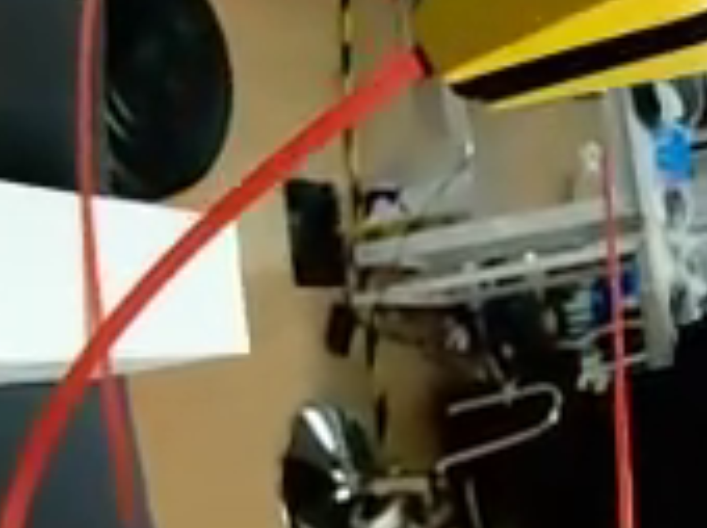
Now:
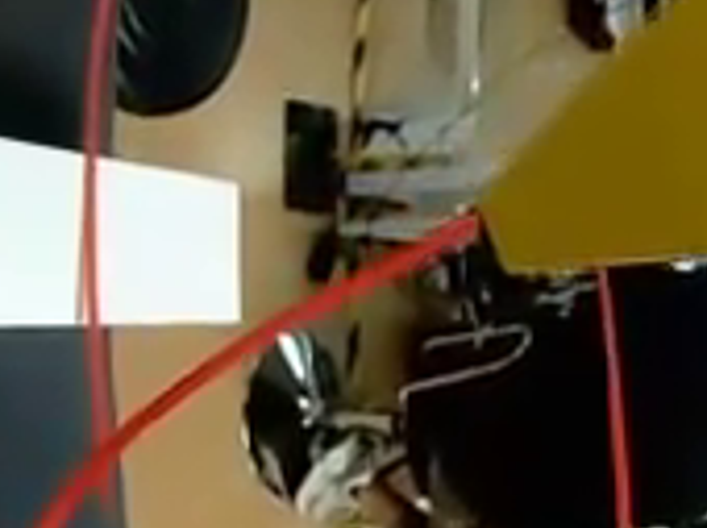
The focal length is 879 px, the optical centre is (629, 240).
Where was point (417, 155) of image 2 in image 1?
[419, 218]
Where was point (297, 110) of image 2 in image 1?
[296, 188]
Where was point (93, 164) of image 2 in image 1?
[89, 202]
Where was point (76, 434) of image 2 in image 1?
[105, 492]
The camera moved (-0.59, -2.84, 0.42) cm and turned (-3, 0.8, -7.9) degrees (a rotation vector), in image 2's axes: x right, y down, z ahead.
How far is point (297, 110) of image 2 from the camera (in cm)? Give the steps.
In image 1: (296, 188)
Lens distortion: too large to triangulate
Depth ≈ 181.4 cm
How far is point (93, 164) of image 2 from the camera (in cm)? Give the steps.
In image 1: (89, 202)
Lens distortion: too large to triangulate
Depth ≈ 27.1 cm
